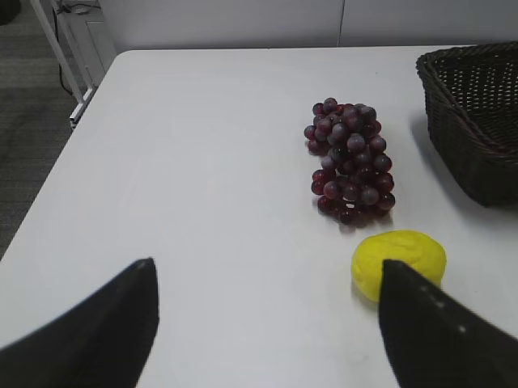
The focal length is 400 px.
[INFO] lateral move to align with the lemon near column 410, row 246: Right by 125 millimeters
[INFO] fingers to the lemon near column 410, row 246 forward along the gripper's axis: 202 millimeters
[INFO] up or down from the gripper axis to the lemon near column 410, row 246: Down
